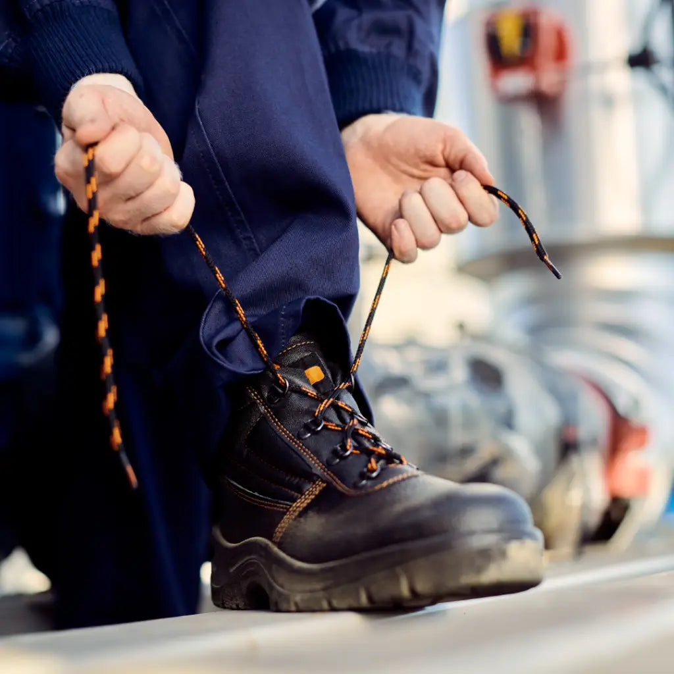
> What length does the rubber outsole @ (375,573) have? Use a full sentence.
Physically, the rubber outsole @ (375,573) is about 0.285 metres in length.
